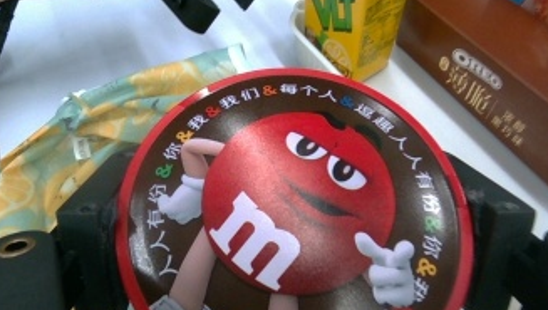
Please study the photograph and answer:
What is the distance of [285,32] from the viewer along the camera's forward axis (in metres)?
0.346

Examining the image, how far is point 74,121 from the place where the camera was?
0.234 meters

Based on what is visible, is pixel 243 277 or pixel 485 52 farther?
pixel 485 52

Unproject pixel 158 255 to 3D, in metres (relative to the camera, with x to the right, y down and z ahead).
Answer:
(-0.023, 0.020, 0.070)

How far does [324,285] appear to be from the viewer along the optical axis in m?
0.068

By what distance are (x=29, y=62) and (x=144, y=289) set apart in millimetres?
394

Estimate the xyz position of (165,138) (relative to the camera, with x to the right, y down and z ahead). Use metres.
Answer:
(-0.025, -0.004, 0.081)

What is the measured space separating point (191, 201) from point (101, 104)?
18.8cm

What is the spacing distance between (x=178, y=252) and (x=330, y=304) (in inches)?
1.20

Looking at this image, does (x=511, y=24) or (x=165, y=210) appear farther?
(x=511, y=24)

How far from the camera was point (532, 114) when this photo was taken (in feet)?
0.741

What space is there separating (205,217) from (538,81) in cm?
23.1

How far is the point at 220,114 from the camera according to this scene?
0.084 m

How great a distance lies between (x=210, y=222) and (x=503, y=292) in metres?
0.061

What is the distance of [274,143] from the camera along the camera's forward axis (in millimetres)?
81

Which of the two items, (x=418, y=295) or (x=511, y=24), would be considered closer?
(x=418, y=295)

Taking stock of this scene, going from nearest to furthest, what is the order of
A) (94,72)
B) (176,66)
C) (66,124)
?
(176,66)
(66,124)
(94,72)

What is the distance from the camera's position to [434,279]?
7.0cm

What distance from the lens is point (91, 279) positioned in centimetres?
7.0

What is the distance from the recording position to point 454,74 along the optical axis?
26.9cm

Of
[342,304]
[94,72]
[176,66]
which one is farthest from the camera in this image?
[94,72]

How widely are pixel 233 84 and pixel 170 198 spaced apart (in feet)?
0.104

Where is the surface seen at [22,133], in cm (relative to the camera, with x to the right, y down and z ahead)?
(-22.6, -2.0, 31.5)
